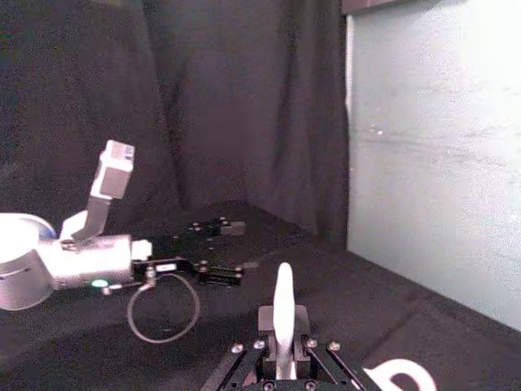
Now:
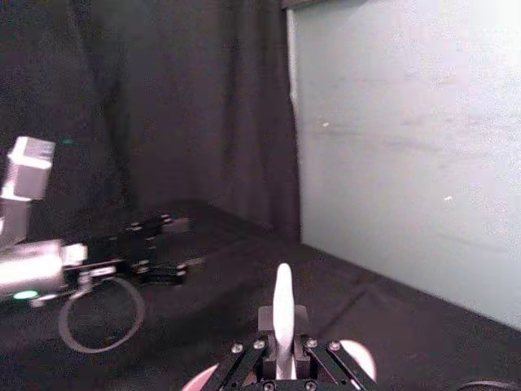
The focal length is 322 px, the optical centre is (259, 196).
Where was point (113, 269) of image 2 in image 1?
[174, 266]
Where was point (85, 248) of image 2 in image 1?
[150, 244]
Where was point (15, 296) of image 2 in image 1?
[92, 283]
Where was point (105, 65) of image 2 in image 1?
[169, 71]
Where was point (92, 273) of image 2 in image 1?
[156, 268]
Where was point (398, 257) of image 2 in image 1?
[452, 273]
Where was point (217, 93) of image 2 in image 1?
[272, 98]
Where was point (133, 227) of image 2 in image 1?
[194, 227]
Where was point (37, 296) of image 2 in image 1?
[107, 285]
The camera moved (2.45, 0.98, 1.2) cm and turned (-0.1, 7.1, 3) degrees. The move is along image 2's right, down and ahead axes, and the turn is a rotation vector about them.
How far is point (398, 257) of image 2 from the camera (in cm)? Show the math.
In image 1: (452, 273)
Lens distortion: small
Without the rotation = (452, 273) rotated by (0.1, -7.1, -3) degrees = (405, 259)
Shift in x = 405 - 398 = 7 px, too small to triangulate
Estimated depth ≈ 81.6 cm
